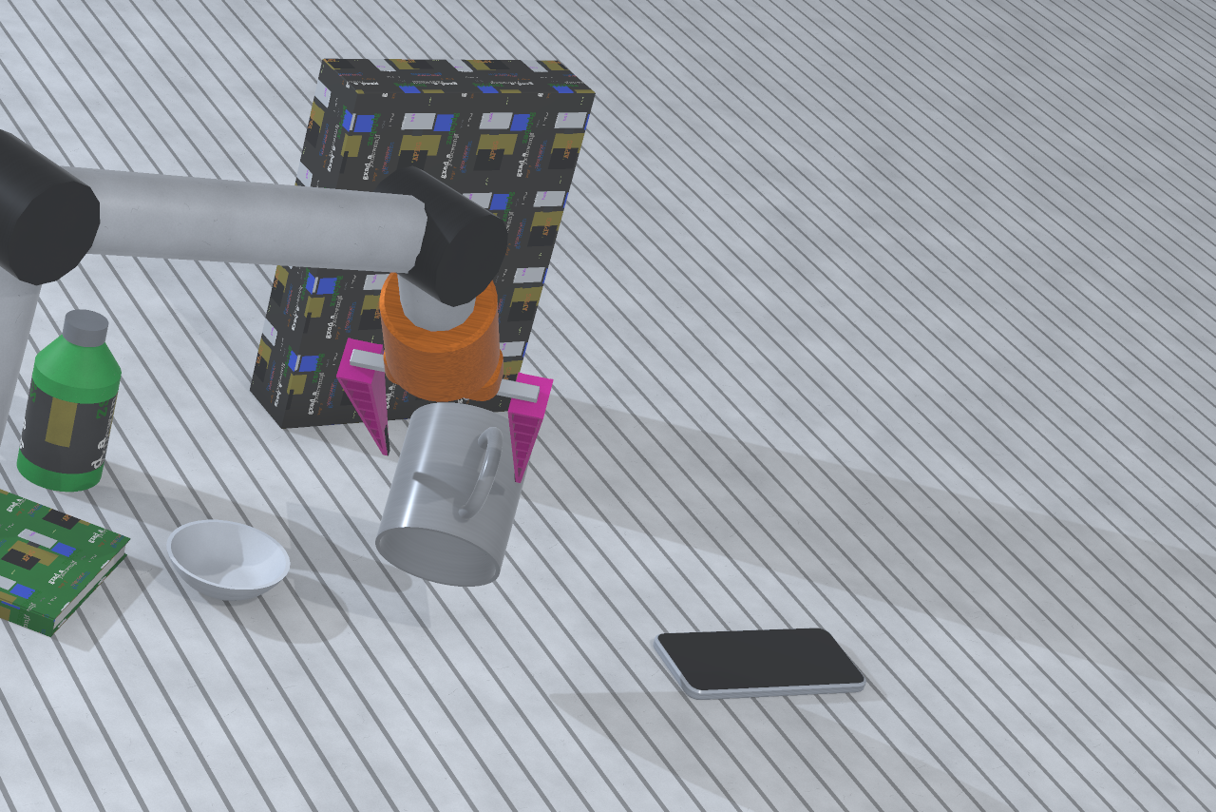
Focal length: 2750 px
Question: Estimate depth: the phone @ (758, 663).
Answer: roughly 1.95 m

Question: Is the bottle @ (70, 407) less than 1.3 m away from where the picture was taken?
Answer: no

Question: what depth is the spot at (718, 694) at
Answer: roughly 1.91 m

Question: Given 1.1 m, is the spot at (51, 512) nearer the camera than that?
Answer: no

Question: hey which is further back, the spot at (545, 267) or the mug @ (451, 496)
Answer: the spot at (545, 267)

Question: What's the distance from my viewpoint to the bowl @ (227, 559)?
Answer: roughly 1.90 m

